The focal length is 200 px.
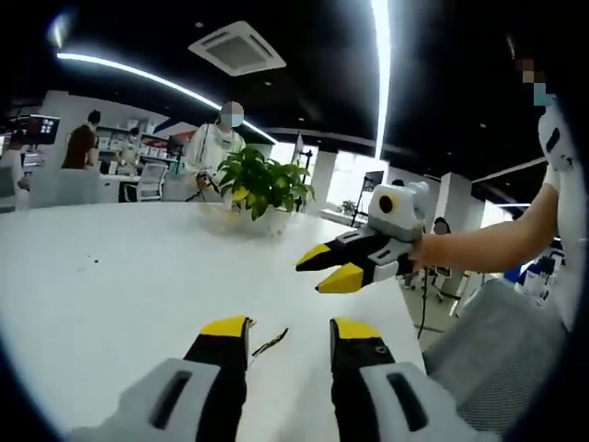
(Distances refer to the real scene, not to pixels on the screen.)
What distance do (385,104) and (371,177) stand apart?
122.5cm

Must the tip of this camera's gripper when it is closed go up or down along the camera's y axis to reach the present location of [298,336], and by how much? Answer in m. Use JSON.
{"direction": "down", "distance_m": 0.103}

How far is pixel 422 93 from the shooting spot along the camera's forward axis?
1.756 meters

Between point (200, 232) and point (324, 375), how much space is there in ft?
1.863

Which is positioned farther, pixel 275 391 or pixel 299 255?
pixel 299 255

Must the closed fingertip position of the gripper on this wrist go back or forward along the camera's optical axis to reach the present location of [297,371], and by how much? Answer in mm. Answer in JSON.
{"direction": "forward", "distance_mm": 59}

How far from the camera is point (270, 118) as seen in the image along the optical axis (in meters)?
4.574

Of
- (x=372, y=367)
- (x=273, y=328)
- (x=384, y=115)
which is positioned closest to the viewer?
(x=372, y=367)

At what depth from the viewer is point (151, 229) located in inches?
19.44

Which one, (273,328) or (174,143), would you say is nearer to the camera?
(273,328)

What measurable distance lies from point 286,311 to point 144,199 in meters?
2.748

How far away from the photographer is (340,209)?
4544 millimetres

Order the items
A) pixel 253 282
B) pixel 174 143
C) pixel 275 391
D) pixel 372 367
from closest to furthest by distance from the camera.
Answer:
pixel 372 367, pixel 275 391, pixel 253 282, pixel 174 143

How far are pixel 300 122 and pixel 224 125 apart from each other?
380.4cm

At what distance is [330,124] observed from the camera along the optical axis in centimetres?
420.8

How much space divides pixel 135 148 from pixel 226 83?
2299mm

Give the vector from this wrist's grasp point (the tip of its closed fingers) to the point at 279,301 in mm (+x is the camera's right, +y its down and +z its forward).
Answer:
(-20, 79, 210)

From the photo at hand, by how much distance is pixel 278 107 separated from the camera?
3.776 meters

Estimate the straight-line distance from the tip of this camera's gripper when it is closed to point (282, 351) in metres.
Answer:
0.138

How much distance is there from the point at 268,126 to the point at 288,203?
214.23 inches

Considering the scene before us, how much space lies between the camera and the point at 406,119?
106.11 inches

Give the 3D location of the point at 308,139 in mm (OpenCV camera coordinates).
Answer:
(523, -2750, 5452)

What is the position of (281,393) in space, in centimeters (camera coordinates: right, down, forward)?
(-1.1, 16.9, 14.7)

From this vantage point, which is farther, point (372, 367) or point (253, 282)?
point (253, 282)

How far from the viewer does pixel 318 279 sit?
1.544 ft

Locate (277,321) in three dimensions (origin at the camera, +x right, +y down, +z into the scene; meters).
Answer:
(-0.022, 0.141, 0.275)

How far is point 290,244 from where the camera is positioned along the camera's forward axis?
2.396ft
